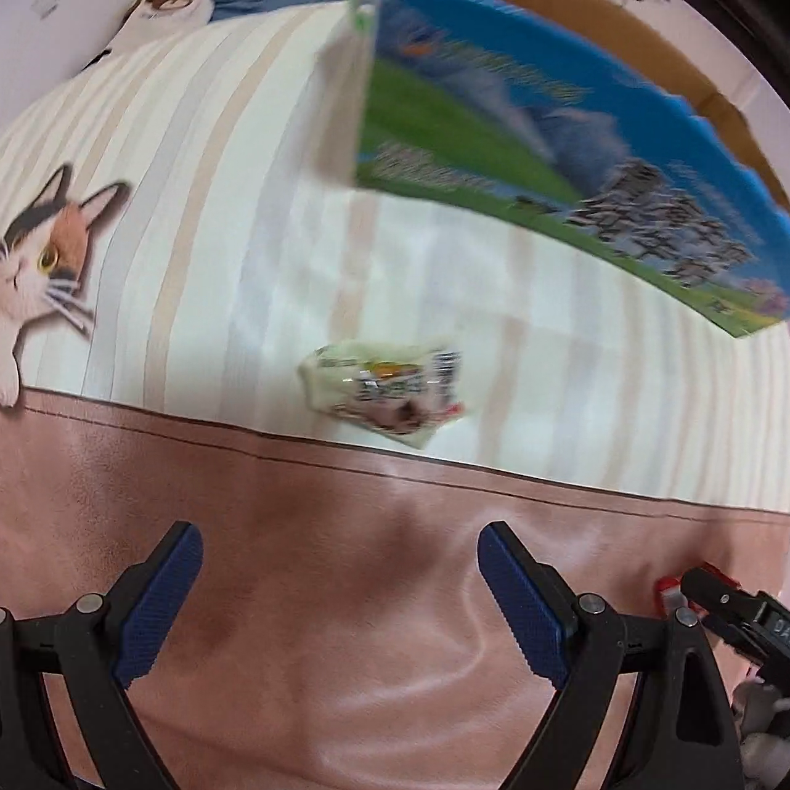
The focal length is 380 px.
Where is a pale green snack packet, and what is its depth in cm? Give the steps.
Location: (385, 386)
Endpoints: (305, 391), (455, 399)
Size in pixels = sqrt((455 - 305)**2 + (399 - 391)**2) = 150 px
Physical size ~ 6.9 cm
Distance = focal length * physical size / size in pixels = 380 * 6.9 / 150 = 17.5 cm
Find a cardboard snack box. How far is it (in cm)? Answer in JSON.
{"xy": [570, 142], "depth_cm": 10.0}
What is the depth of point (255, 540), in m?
0.173
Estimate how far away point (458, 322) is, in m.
0.172
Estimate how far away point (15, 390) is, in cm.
16.3
